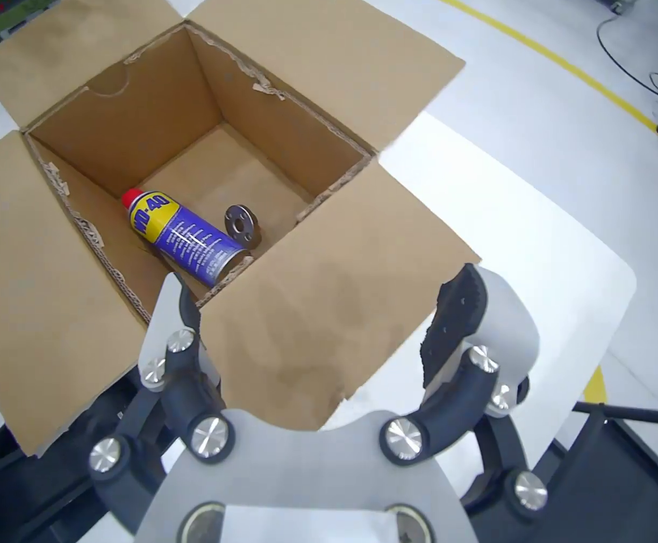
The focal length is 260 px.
**For point 456,473 and point 557,277, which is farther from the camera? Tell me briefly.**
Point 557,277 is the more distant one.

**Does the camera see point 173,69 from a shorter distance than point 544,65? Answer yes or no.**
Yes

**how far is it point 456,473 to point 340,151
[centimetres] Tell me briefly.**
Somewhere around 39.1 centimeters.

**Distance of point 340,151 from the lens in centimetres? Tell me briefly.**
Its depth is about 24.8 centimeters.

**Looking at this photo, what's the depth of point 145,422 in centimetres? Tell me briefly.**
7.1 centimeters from the camera.

